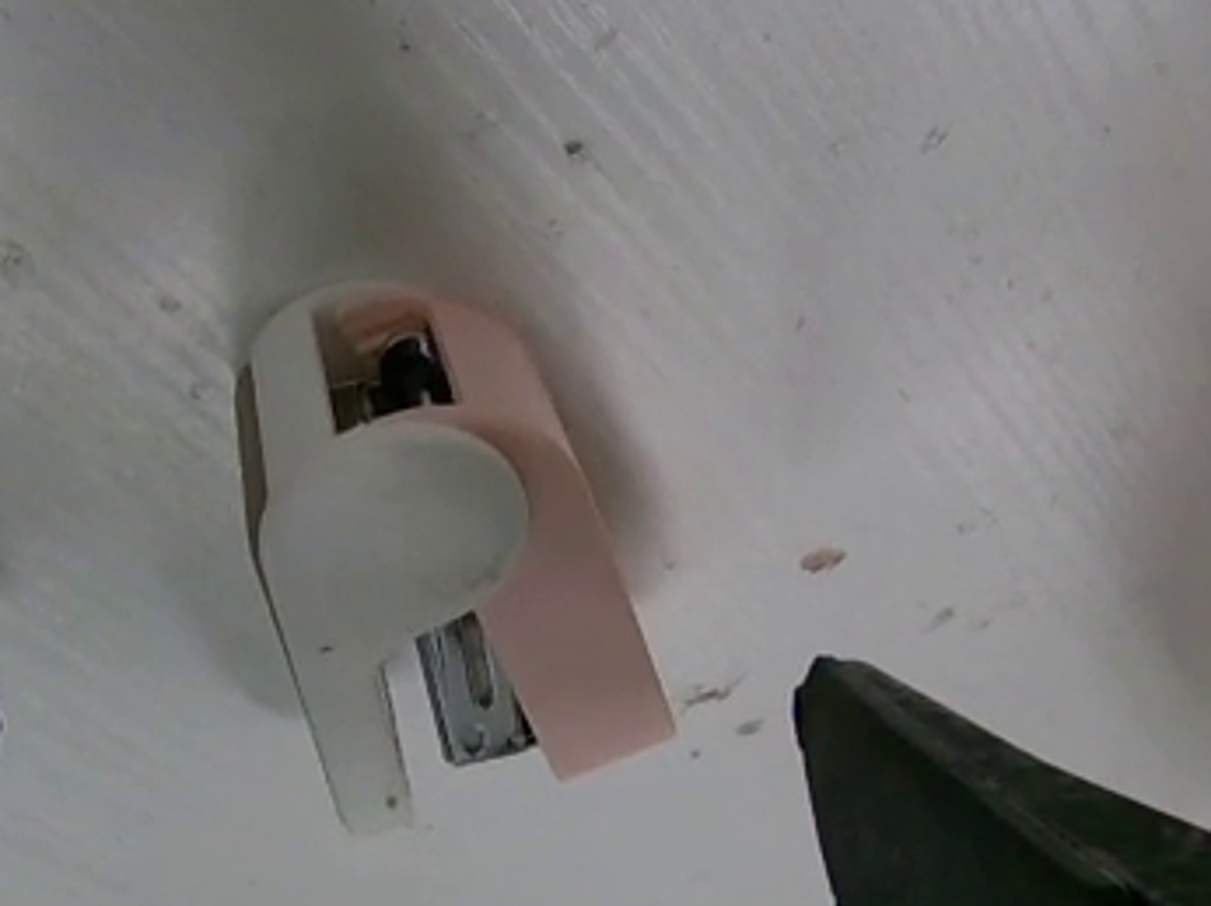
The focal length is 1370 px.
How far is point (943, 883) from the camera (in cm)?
10.7
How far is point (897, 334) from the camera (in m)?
0.155
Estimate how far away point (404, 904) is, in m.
0.215
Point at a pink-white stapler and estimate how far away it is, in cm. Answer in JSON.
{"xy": [432, 547], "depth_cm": 13.1}
